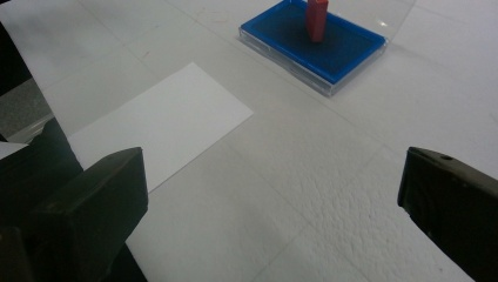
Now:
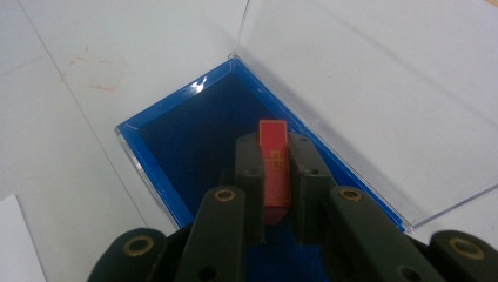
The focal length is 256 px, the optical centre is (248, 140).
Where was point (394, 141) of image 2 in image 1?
[379, 23]
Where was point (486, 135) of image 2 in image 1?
[427, 16]
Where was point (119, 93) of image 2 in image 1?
[229, 23]
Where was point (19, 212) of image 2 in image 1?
[198, 68]
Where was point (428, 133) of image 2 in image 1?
[396, 18]
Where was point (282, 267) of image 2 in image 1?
[333, 58]
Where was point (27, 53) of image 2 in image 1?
[172, 14]
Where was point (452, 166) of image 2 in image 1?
[410, 29]
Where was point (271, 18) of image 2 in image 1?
out of view
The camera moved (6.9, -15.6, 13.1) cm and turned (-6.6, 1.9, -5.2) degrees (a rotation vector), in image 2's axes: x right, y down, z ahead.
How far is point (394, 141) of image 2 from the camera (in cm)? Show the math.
Same point in image 1: (379, 23)
Lens distortion: small
Corrected for the turn = (379, 23) rotated by (6.6, -1.9, 5.2) degrees = (388, 1)
Parallax in y = 1 - 141 = -140 px
Pixels from centre = 1 - 140 = -139 px
Depth = (focal length * move down - pixels from centre * move ahead) / parallax = (256 * (-15.6) - (-139) * 13.1) / (-140) = (-3993.6 - (-1820.9)) / (-140) = -2172.7 / (-140) = 15.5 cm
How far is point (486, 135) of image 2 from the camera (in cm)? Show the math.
Same point in image 1: (427, 16)
Lens distortion: small
Corrected for the turn = (427, 16) rotated by (6.6, -1.9, 5.2) degrees = (437, -2)
Parallax in y = -2 - 135 = -137 px
Pixels from centre = -2 - 140 = -142 px
Depth = (focal length * move down - pixels from centre * move ahead) / parallax = (256 * (-15.6) - (-142) * 13.1) / (-137) = (-3993.6 - (-1860.2)) / (-137) = -2133.4 / (-137) = 15.6 cm
